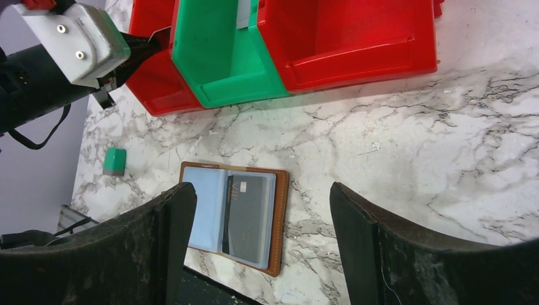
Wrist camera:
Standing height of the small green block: 2.2 centimetres.
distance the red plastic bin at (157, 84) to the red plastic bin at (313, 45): 20.6 centimetres.
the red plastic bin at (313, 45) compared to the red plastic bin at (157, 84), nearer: The red plastic bin at (313, 45).
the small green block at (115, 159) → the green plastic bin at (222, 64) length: 29.2 centimetres.
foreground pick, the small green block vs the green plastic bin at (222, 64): The green plastic bin.
